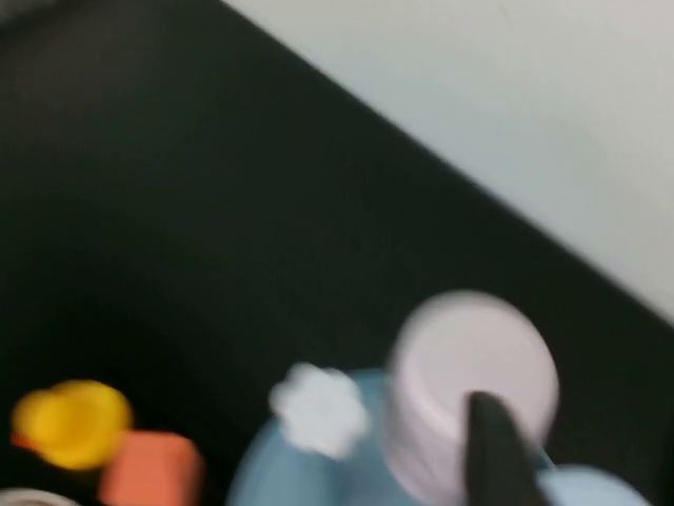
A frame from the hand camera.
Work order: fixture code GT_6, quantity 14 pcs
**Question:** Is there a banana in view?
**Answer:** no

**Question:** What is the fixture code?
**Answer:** GT_6

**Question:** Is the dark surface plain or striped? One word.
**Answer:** plain

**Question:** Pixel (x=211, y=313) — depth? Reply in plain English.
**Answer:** 389 mm from the camera.

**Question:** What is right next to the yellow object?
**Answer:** an orange-red block

